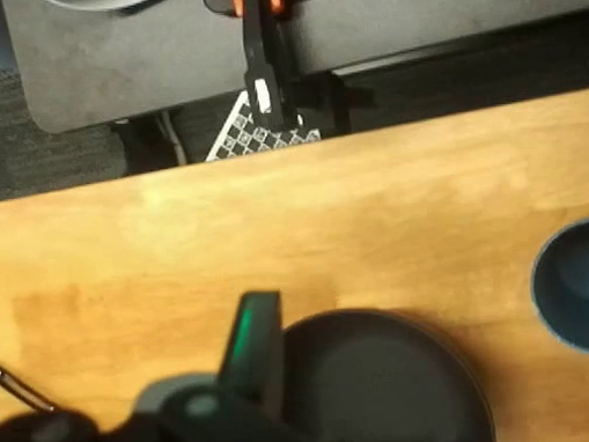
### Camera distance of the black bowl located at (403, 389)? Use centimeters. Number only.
58.5

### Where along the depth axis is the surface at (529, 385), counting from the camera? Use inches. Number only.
21.9

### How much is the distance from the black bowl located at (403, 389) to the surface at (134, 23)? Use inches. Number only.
11.9

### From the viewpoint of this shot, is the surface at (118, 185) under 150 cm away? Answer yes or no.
yes

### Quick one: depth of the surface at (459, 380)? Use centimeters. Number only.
53.8

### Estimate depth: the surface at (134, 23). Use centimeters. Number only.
54.6

